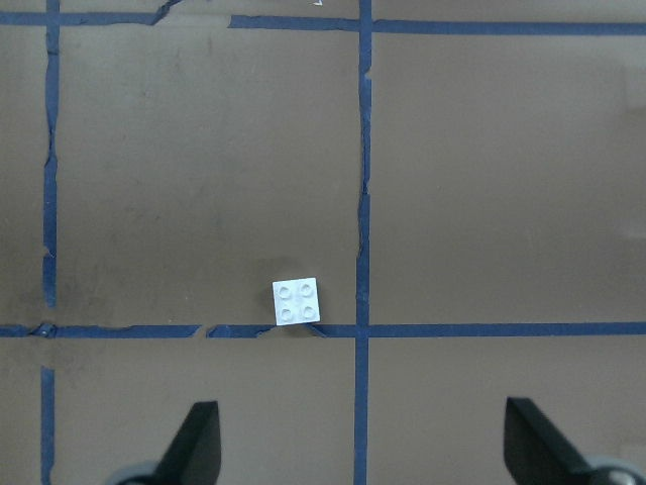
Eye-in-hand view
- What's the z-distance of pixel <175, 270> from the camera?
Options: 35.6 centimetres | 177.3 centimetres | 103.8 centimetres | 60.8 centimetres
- 35.6 centimetres
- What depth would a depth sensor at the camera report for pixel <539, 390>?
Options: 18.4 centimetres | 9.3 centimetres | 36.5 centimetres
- 36.5 centimetres
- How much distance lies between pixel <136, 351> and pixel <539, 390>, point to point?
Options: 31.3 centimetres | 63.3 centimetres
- 31.3 centimetres
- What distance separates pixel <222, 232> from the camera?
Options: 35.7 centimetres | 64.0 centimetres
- 35.7 centimetres
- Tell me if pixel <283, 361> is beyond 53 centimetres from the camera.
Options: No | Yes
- No
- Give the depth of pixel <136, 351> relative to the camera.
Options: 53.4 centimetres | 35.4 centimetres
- 35.4 centimetres
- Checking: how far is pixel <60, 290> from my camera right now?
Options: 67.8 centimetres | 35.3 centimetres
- 35.3 centimetres
